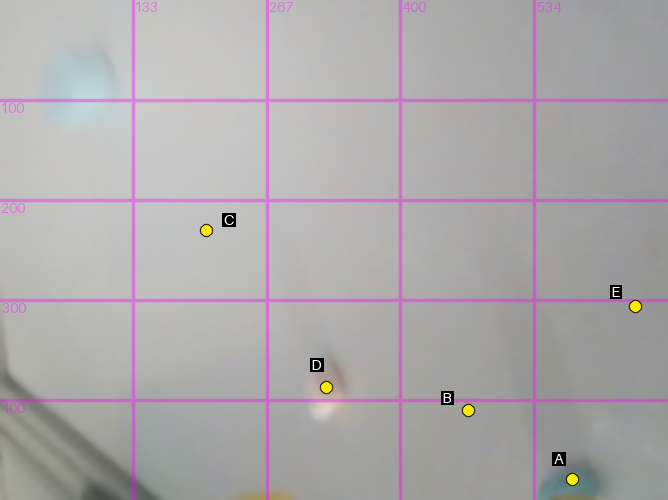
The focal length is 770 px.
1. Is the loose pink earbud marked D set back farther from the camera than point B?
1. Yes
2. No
1.
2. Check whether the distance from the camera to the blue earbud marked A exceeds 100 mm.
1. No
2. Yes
2.
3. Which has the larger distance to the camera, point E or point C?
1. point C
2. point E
1.
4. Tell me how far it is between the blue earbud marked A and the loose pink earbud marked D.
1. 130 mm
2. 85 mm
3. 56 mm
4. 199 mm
1.
